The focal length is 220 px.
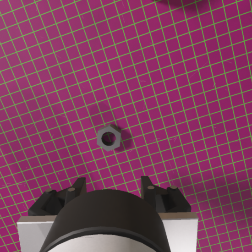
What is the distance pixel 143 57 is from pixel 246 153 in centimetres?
16.3

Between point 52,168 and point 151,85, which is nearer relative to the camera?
point 151,85

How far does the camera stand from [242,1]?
21.6cm

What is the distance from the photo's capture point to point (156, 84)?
237mm

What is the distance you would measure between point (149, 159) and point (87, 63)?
0.131 meters

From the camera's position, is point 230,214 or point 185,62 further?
point 230,214

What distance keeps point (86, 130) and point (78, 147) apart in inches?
0.91

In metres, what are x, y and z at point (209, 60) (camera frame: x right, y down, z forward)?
(0.089, -0.070, 0.230)

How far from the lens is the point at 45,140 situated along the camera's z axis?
10.02 inches

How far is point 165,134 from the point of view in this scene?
24.9cm

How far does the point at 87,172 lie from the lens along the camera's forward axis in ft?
0.859

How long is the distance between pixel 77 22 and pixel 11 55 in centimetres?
8.1

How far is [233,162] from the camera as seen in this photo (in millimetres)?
254

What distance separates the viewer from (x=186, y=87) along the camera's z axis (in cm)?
23.6

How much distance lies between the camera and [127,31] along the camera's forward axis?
0.740 feet

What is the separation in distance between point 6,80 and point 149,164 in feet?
0.621

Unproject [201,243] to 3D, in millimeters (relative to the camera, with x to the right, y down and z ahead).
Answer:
(98, 153, 279)

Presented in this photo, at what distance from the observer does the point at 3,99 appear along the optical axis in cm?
24.5

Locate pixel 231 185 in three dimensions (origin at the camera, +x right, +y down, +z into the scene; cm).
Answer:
(12.8, 7.1, 26.0)

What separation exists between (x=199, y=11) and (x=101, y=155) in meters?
0.188
